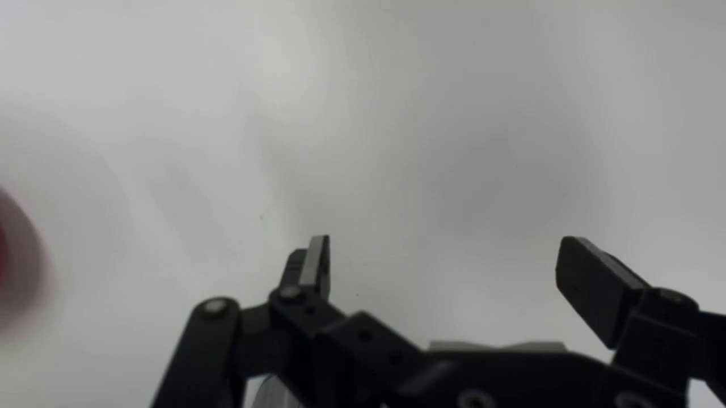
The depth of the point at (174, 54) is 0.282 m.
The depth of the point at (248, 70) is 0.286 m.
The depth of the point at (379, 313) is 0.352 m.
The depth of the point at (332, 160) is 0.308 m.
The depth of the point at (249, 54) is 0.283 m.
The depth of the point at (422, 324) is 0.356 m.
